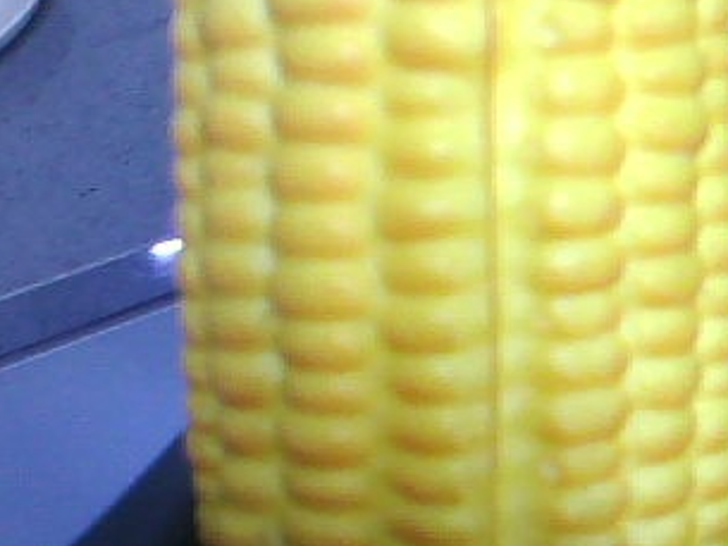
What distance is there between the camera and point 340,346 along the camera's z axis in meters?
0.088

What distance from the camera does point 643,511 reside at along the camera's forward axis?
0.091 meters

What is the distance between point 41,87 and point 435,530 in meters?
0.607

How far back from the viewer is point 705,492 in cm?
9.4

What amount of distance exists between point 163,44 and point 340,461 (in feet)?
2.032

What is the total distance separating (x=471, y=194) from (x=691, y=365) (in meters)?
0.024

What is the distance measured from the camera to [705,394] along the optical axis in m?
0.093

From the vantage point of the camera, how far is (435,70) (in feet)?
0.271

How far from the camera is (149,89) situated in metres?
0.649

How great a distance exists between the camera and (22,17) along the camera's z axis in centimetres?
67.2

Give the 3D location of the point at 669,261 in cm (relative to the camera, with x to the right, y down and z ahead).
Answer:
(2.4, -0.1, 9.0)

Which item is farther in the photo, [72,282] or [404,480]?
[72,282]

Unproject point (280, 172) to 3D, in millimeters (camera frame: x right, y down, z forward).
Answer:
(-6, -7, 87)

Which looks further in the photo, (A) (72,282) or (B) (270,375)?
(A) (72,282)

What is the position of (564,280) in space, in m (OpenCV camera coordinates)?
(0.015, 0.001, 0.086)

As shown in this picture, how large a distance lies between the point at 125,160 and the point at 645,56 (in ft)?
1.825

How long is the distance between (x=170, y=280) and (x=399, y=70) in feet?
1.866

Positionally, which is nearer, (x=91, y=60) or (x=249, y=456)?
(x=249, y=456)

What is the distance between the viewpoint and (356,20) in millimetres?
83

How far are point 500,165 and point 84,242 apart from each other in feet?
1.754

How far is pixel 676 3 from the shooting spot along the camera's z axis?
0.288ft
